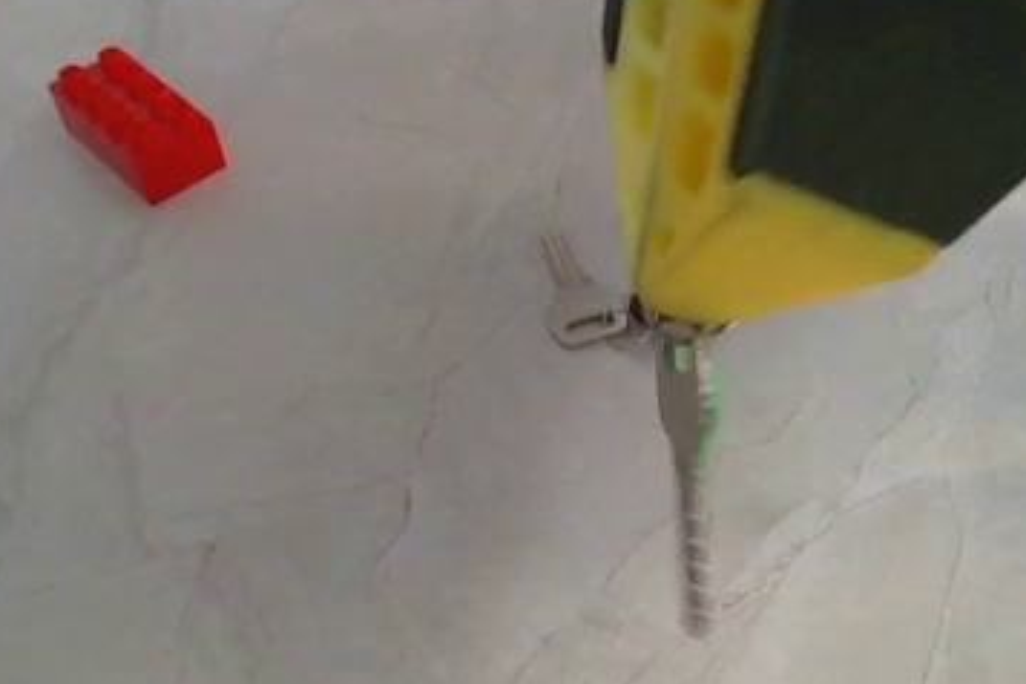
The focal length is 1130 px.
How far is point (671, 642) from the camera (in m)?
0.285
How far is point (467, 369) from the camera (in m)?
0.342
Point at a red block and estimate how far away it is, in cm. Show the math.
Pixel: (116, 104)
Edge pixels: (105, 160), (168, 89)
Size in the image = sqrt((168 - 105)^2 + (160 - 89)^2) = 95 px
Actual size ≈ 3.3 cm
Depth = focal length * actual size / size in the image = 1130 * 3.3 / 95 = 39.3 cm
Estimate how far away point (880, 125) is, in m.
0.135
